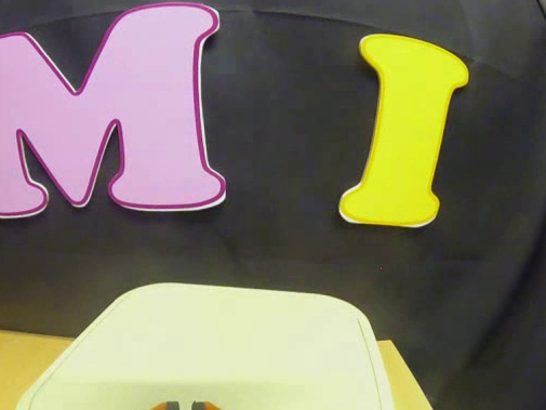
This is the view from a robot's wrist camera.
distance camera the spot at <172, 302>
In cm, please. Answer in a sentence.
Along the camera's viewing axis, the spot at <172, 302> is 26.4 centimetres out.
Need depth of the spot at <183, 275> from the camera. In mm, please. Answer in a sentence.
In this image, the depth of the spot at <183, 275> is roughly 474 millimetres.
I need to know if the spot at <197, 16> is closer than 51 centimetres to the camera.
Yep.
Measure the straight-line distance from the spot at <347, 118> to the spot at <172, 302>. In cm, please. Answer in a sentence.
The straight-line distance between the spot at <347, 118> and the spot at <172, 302> is 31.2 centimetres.
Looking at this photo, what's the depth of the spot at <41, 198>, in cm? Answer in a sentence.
From the lens, the spot at <41, 198> is about 38.8 centimetres away.
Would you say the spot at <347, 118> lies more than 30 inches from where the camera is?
Nope.
